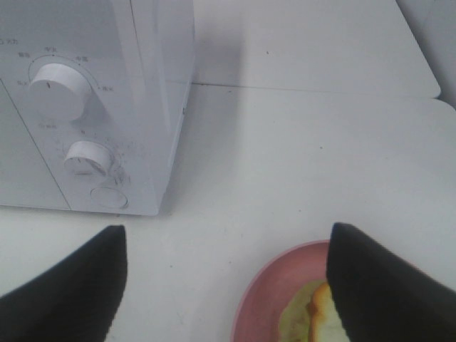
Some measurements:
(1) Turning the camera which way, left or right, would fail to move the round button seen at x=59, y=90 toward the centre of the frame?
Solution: right
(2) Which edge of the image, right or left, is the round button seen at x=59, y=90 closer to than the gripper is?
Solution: left
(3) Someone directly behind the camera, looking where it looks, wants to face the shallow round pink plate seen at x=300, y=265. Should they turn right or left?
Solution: right
